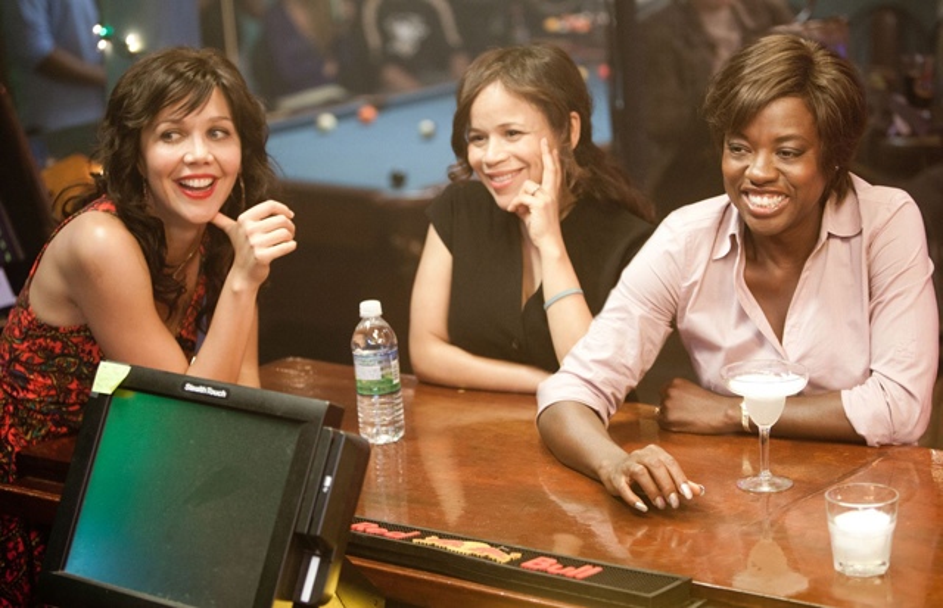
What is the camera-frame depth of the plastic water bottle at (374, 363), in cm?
249.4
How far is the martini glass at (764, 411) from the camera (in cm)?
204.9
